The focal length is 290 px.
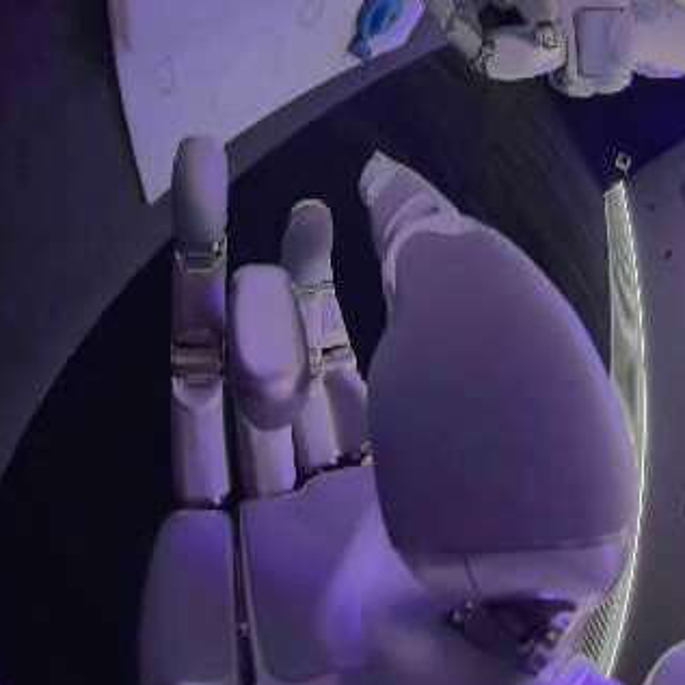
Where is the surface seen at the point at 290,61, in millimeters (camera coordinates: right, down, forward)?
(-50, -181, 193)

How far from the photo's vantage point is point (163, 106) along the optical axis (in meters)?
0.128

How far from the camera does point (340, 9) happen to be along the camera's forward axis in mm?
177

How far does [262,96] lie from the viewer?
20.3cm

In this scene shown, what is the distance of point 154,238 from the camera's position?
24.1cm

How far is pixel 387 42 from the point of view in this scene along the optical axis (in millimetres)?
305

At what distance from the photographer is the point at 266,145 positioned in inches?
11.97

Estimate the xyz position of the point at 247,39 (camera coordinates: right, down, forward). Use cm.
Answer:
(-6.7, -14.8, 13.9)

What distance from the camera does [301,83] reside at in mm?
235

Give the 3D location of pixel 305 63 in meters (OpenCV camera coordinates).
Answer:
(-0.040, -0.196, 0.212)

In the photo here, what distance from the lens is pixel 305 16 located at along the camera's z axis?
0.518 ft

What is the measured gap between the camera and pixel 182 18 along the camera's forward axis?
0.093m
